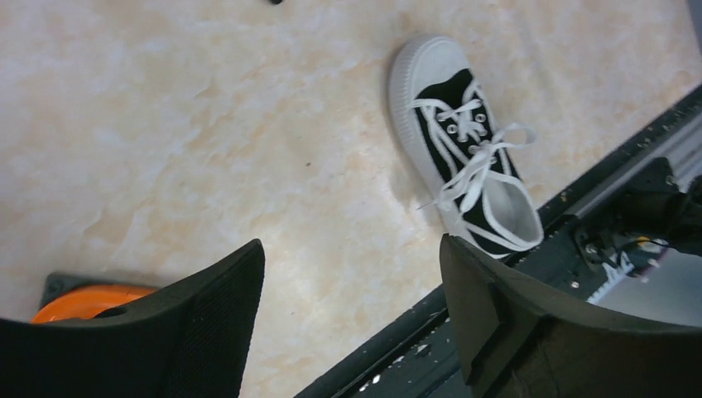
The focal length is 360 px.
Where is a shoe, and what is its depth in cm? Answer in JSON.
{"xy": [452, 137], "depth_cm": 35.4}
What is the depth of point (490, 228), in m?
0.351
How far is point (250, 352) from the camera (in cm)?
35.8
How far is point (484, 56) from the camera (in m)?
0.419
